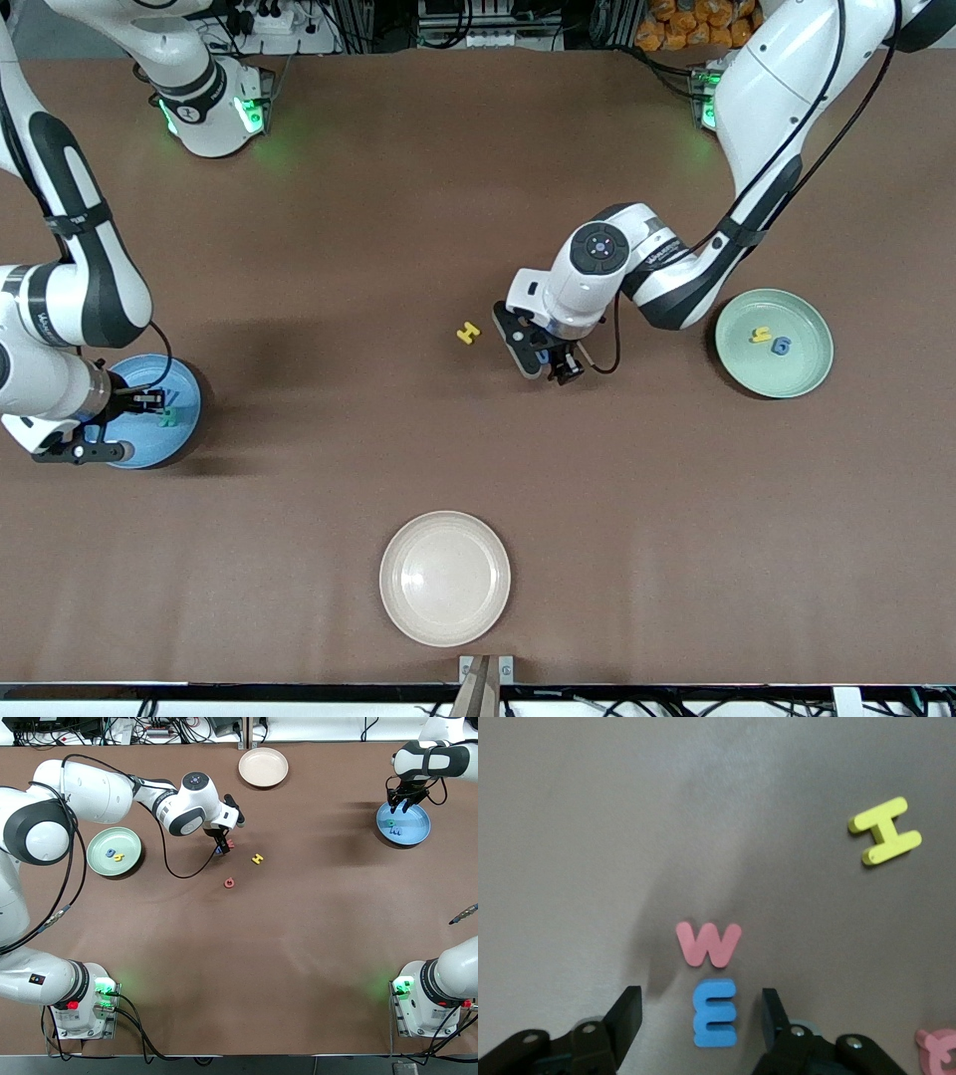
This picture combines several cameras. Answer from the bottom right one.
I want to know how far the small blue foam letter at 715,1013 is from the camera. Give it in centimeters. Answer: 16.0 cm.
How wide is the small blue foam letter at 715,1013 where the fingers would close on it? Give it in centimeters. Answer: 2.3 cm.
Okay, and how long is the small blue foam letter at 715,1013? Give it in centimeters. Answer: 3.8 cm.
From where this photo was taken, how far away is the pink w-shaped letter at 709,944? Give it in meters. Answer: 0.159 m.
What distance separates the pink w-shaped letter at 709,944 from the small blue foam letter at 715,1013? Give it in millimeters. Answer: 39 mm.
